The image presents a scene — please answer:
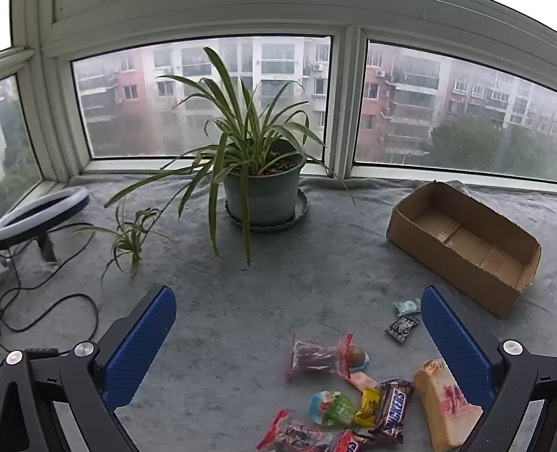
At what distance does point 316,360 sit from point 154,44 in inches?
25.20

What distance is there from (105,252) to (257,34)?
0.487 metres

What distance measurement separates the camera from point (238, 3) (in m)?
0.385

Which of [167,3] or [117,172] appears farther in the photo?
[117,172]

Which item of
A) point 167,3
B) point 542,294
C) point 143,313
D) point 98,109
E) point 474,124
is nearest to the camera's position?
point 143,313

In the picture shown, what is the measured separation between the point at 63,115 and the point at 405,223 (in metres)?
0.798

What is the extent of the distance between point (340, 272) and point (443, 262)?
15.9 cm

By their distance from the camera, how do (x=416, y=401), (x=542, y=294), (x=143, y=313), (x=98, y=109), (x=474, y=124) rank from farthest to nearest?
(x=98, y=109) > (x=474, y=124) > (x=542, y=294) > (x=416, y=401) > (x=143, y=313)

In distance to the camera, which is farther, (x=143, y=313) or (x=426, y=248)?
(x=426, y=248)

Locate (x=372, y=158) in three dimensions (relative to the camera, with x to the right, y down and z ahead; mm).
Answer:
(214, -153, 629)

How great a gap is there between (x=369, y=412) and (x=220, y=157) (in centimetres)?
34.6

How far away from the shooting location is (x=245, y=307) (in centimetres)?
37.8

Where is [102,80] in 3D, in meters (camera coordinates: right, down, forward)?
(-0.433, -0.334, 0.545)

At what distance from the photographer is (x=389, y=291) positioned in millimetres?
390

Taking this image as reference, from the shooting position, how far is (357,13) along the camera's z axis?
1.251ft

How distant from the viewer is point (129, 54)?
50.5 cm

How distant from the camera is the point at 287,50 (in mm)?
492

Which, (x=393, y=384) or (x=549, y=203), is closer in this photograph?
(x=393, y=384)

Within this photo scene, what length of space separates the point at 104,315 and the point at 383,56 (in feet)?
2.169

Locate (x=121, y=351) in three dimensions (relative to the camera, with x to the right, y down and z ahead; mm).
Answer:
(-48, 39, 75)

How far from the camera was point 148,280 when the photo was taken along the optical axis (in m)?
0.407

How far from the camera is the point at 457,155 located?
0.598 meters

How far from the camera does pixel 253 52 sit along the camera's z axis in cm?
49.9
